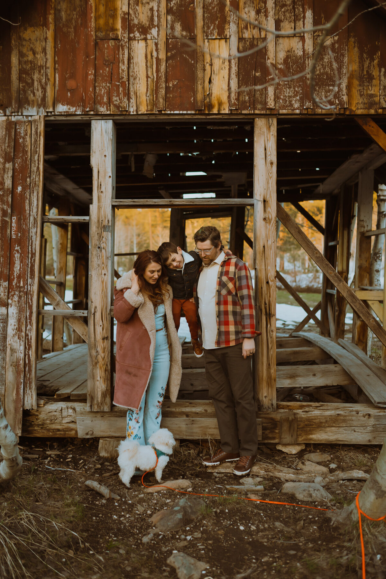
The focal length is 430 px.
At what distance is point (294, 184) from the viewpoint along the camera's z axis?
8227mm

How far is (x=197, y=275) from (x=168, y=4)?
8.78ft

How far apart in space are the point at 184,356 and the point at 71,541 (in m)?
3.92

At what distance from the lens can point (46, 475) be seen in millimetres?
3947

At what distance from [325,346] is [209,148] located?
3557 millimetres

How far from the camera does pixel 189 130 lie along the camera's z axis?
224 inches

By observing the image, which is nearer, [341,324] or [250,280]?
[250,280]

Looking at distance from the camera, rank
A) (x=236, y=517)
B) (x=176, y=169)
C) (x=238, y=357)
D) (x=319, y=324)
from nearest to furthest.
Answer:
(x=236, y=517)
(x=238, y=357)
(x=176, y=169)
(x=319, y=324)

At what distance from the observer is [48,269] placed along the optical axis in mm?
27312

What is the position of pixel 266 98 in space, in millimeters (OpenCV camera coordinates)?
(729, -1894, 4262)

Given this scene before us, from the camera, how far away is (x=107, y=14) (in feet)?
13.9

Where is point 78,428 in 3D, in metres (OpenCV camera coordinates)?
(-1.20, 1.46, 4.49)

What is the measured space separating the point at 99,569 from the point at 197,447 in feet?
6.63

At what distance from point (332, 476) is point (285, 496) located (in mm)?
630

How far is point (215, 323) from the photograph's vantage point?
13.0 ft

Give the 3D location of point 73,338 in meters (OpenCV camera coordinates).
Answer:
(-2.68, 1.10, 9.67)

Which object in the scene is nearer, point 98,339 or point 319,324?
point 98,339

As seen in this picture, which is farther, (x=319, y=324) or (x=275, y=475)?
(x=319, y=324)

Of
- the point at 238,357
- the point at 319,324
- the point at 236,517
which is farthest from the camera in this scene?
the point at 319,324

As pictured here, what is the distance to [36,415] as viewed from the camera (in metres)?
4.51

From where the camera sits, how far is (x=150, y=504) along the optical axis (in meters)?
3.47

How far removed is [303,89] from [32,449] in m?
4.63

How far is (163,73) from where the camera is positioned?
425cm
